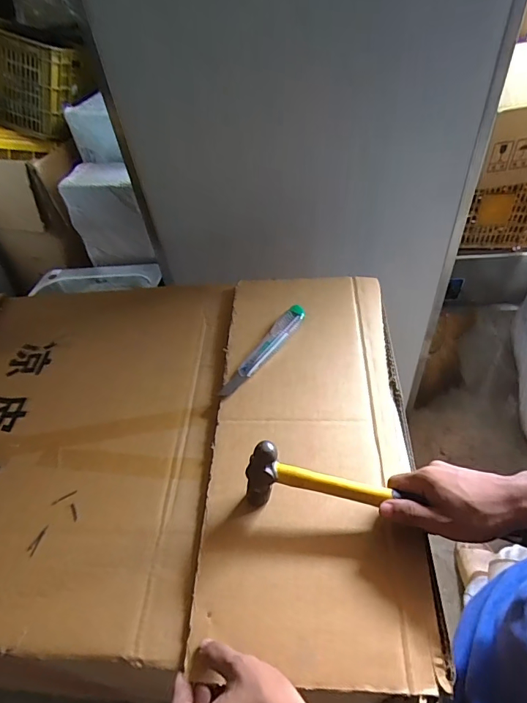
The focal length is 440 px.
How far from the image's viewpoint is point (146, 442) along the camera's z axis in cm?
59.4

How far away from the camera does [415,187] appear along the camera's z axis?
3.015 feet

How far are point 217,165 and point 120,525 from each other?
0.637 meters

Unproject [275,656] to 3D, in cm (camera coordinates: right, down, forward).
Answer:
(1.1, 28.5, 40.8)

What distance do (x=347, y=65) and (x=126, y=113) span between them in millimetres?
391

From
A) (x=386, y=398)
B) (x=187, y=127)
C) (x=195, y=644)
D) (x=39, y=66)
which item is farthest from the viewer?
(x=39, y=66)

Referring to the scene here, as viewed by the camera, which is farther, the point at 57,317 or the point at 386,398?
the point at 57,317

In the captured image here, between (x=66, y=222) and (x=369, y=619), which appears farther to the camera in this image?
(x=66, y=222)

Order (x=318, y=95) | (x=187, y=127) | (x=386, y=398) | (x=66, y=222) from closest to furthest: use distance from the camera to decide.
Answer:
1. (x=386, y=398)
2. (x=318, y=95)
3. (x=187, y=127)
4. (x=66, y=222)

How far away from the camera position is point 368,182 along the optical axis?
882 millimetres

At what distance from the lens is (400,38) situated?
0.562 metres

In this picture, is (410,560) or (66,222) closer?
(410,560)

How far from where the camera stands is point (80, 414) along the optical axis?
2.091 ft

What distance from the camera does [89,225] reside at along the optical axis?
61.15 inches

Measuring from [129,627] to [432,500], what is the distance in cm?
32.9

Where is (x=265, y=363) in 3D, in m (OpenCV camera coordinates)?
(0.003, 0.018, 0.633)

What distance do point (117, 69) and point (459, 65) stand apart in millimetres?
533

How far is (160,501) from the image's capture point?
0.532 m

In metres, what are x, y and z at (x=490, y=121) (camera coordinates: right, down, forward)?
(0.431, -0.435, 0.829)

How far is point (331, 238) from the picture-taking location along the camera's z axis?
1.003 meters

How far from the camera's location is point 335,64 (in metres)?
0.582

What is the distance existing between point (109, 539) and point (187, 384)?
23.0 centimetres

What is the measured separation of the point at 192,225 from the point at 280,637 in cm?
78.4
